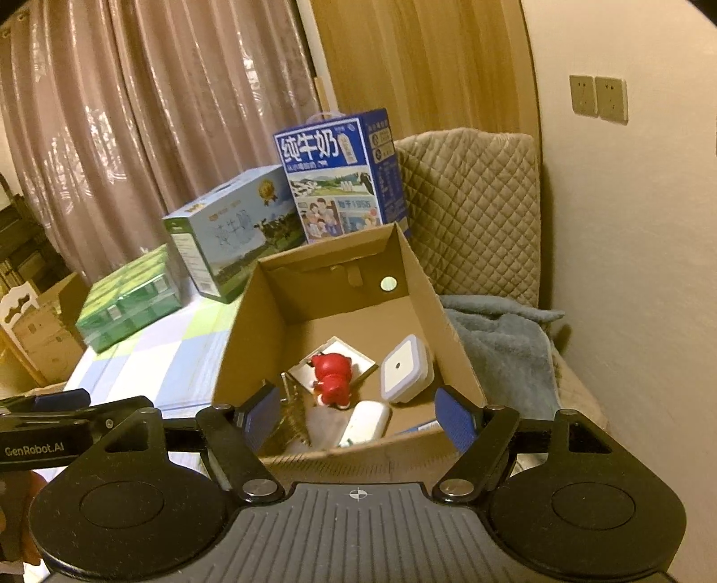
Tell me how wide the red figurine is.
A: 0.108 m
B: 0.066 m
C: 0.040 m
D: 0.178 m
C
Depth of the quilted cover from the viewer?
A: 0.255 m
B: 0.357 m
C: 0.500 m
D: 0.701 m
D
Can you tell me which is farther away, the cardboard box at column 339, row 164 or the grey blanket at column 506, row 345?
A: the cardboard box
B: the grey blanket
B
From where this photo was taken, how far away is the red figurine?
A: 1.272 m
B: 0.218 m
C: 0.393 m
D: 0.707 m
C
